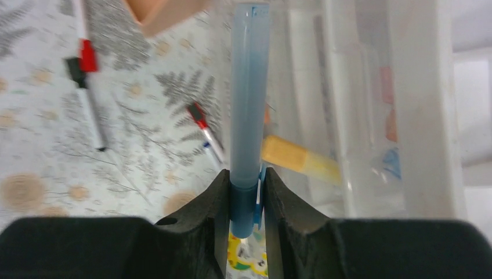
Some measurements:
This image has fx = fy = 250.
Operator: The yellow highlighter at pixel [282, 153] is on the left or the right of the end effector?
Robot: The answer is right.
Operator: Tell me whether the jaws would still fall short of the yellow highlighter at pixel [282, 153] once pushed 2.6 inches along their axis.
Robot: No.
